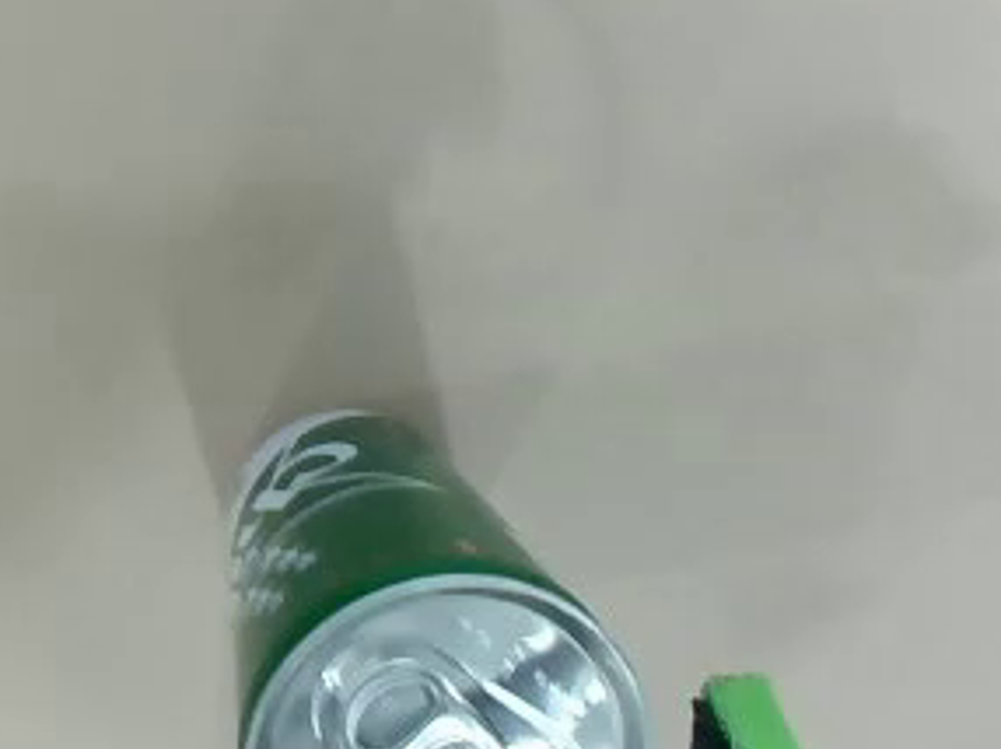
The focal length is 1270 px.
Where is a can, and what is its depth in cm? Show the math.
Location: (442, 708)
Edge pixels: (242, 690), (629, 670)
Span in the image = sqrt((629 - 242)**2 + (690 - 670)**2) = 388 px
Actual span ~ 4.8 cm
Distance = focal length * actual span / span in the image = 1270 * 4.8 / 388 = 15.7 cm
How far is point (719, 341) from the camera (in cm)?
27.9
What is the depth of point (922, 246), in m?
0.279
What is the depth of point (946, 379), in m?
0.285
